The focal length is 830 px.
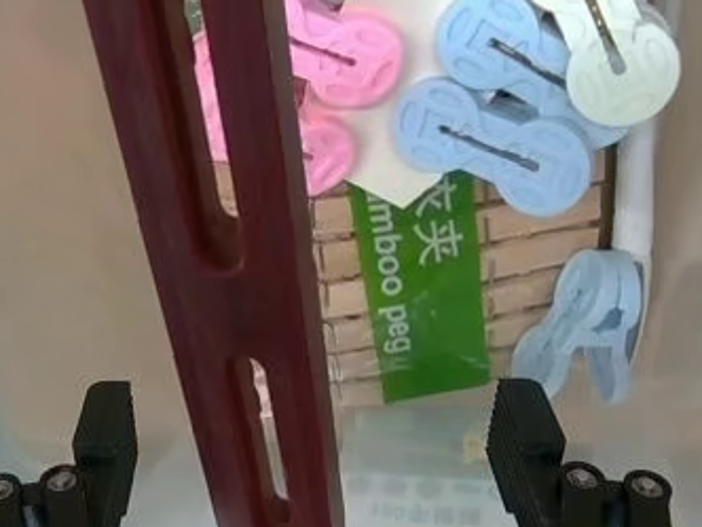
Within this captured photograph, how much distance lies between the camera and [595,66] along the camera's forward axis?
0.204m

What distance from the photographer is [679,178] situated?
267 millimetres

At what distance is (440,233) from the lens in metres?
0.252

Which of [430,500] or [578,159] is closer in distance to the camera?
[578,159]

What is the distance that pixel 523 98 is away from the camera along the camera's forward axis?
0.706ft

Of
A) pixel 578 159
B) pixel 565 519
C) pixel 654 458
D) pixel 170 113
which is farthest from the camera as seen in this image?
pixel 654 458

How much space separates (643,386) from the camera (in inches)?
12.27

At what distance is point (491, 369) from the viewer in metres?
0.287

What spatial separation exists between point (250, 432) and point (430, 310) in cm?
16.2

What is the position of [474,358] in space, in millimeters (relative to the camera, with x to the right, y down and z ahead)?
(41, 32, 282)

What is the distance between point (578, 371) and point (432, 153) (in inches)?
4.69

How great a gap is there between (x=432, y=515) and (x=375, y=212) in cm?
9.7

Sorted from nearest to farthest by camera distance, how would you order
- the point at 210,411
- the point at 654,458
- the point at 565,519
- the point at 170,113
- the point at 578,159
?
1. the point at 170,113
2. the point at 210,411
3. the point at 565,519
4. the point at 578,159
5. the point at 654,458

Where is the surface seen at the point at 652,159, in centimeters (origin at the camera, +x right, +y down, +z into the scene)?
(8.5, -2.9, 24.9)

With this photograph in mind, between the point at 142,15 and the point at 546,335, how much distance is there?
0.691ft

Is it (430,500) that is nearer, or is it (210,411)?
(210,411)

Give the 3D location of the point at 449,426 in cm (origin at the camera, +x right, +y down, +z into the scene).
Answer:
(3.3, 5.6, 28.6)

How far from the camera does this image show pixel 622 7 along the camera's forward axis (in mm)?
200

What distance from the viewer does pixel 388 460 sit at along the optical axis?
0.281 metres

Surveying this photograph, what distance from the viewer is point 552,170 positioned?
0.214m

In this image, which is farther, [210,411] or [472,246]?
[472,246]

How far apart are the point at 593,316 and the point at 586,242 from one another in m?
0.024

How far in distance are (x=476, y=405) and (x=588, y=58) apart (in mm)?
129
